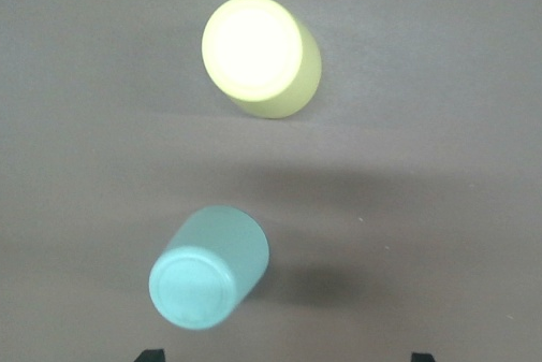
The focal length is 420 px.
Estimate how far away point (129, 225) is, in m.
0.34
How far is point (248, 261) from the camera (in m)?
0.29
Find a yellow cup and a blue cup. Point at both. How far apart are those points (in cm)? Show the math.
Yellow cup: pixel (260, 54), depth ≈ 23.0 cm
Blue cup: pixel (215, 258), depth ≈ 25.8 cm
Gap in the image plane ≈ 12.1 cm
Depth gap = 25.8 - 23.0 = 2.8 cm
Straight-line distance = √(gap in the image plane² + depth gap²) = √(12.1² + 2.8²) = 12.4 cm
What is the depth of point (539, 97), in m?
0.31
